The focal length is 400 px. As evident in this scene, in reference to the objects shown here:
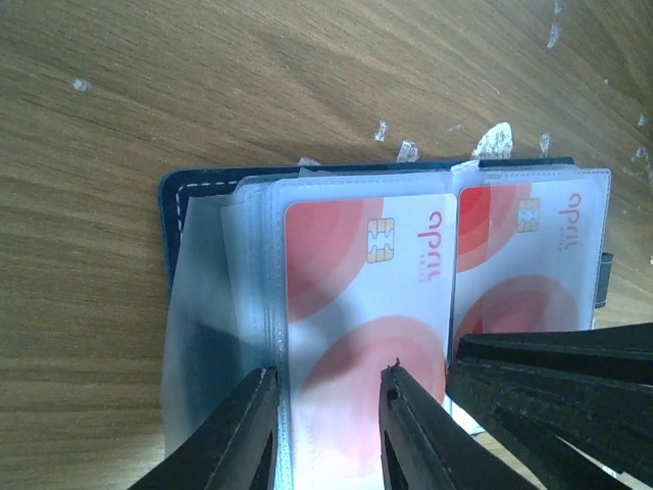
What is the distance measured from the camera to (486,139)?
0.136 metres

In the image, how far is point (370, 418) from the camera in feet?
0.351

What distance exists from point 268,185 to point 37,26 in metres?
0.049

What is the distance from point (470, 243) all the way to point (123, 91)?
9.7 cm

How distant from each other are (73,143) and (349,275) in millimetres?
63

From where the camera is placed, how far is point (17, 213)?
0.073 meters

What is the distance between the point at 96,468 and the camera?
8.6cm

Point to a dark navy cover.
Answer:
(204,184)

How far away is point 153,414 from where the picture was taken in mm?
91

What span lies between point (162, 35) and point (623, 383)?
0.429ft

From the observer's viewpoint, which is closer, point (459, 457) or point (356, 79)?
point (459, 457)

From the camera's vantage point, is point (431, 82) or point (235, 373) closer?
point (235, 373)

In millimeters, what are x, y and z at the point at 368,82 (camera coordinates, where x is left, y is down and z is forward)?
(-12, -45, 108)

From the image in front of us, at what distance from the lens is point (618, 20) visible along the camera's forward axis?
0.168 metres

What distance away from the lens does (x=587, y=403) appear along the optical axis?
0.308ft

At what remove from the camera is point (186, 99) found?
0.085 metres

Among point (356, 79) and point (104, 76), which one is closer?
point (104, 76)

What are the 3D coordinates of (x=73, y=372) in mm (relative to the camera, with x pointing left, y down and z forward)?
(52, 25, 82)
